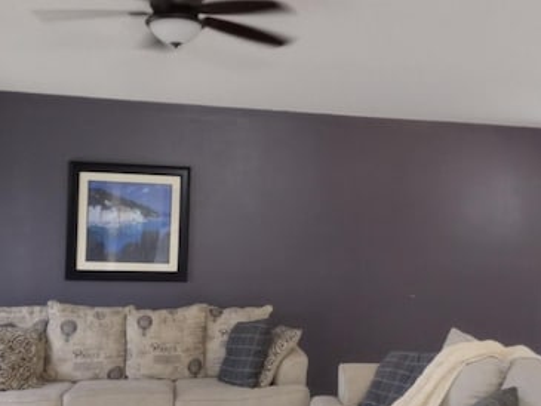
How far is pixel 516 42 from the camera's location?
358 centimetres

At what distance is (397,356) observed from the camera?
11.5ft

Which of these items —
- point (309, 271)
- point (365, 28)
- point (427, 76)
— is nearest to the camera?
point (365, 28)

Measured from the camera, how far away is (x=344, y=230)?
5.03 m

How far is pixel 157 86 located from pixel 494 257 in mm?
3101

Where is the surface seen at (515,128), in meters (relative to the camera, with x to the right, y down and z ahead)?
(2.12, -0.65, 5.20)

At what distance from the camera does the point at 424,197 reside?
5108 millimetres

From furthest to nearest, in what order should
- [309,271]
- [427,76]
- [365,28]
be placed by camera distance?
[309,271] > [427,76] > [365,28]

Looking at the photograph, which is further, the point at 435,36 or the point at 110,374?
the point at 110,374

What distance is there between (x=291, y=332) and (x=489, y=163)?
7.69 feet

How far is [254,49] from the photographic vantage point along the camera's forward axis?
3.89m

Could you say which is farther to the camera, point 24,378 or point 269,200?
point 269,200

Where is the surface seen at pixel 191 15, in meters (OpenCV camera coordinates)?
(-0.31, -0.76, 2.53)

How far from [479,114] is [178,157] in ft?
8.09

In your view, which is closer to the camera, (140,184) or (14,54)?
(14,54)

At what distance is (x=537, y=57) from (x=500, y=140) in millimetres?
1511

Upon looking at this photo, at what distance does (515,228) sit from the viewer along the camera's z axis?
5165 millimetres

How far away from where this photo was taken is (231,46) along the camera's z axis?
384 cm

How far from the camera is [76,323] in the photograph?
4.32 m

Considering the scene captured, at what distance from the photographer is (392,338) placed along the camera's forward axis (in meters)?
5.02

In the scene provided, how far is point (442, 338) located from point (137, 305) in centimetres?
253

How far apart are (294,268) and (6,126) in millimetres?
2460

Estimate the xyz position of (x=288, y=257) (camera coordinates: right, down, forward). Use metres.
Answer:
(0.15, 0.44, 4.97)
